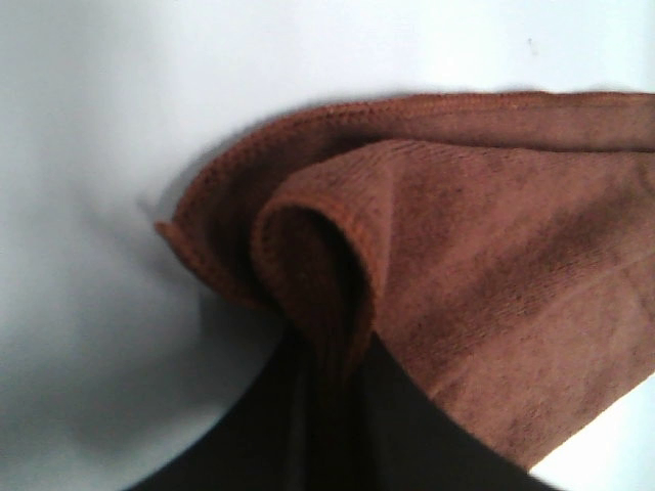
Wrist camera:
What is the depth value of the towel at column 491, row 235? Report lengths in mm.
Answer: 161 mm.
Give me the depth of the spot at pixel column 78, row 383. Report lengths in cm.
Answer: 9.4 cm.
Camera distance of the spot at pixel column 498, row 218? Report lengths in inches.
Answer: 6.4 in.
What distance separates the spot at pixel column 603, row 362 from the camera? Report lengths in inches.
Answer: 8.4 in.
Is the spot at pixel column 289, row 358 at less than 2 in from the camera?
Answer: No.
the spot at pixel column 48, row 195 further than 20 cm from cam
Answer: No.
